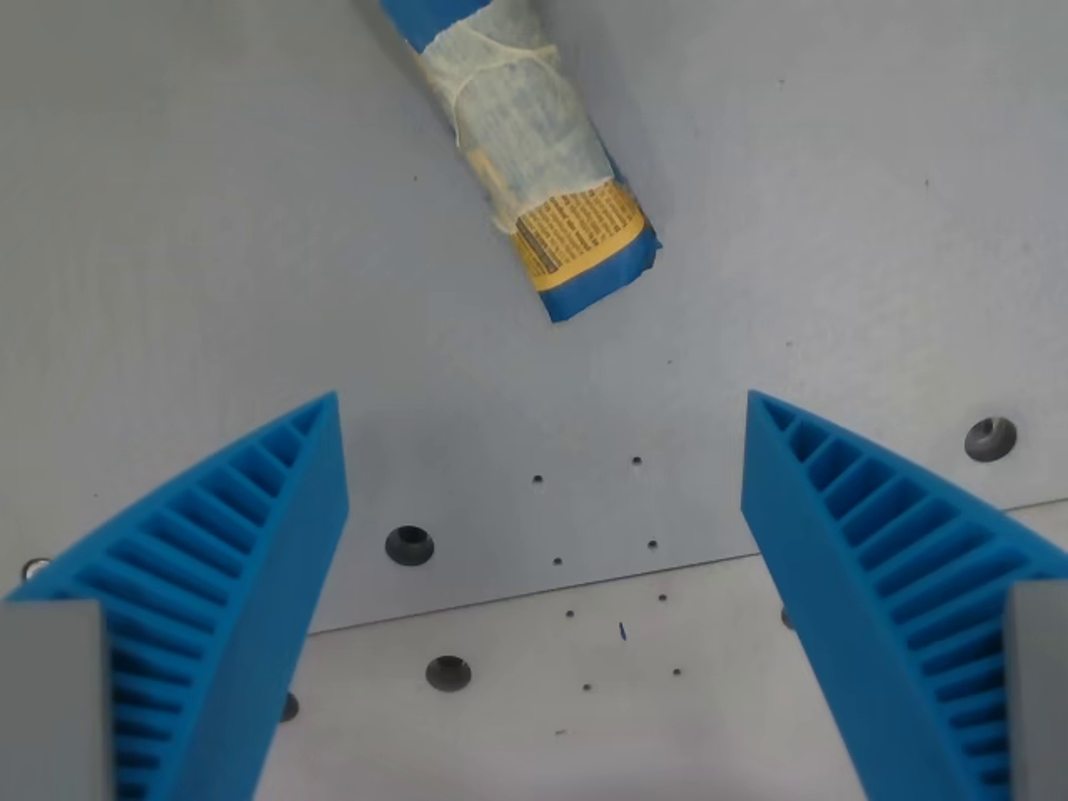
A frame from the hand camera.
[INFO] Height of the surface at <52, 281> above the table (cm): 0.0
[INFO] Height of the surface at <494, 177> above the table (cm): 2.1
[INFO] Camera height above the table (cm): 31.7
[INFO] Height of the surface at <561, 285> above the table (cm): 1.8
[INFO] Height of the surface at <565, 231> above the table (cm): 2.2
